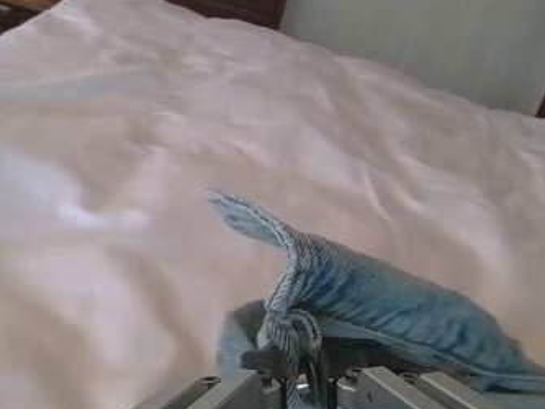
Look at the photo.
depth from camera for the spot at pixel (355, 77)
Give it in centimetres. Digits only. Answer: 126.5
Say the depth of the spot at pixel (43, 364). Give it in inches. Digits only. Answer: 12.2
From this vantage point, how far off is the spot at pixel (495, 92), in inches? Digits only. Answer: 143.3
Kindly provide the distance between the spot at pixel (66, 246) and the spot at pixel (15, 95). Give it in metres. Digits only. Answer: 0.267
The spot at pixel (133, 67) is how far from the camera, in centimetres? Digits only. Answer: 82.6
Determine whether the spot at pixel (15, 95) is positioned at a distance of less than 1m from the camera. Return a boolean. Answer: true
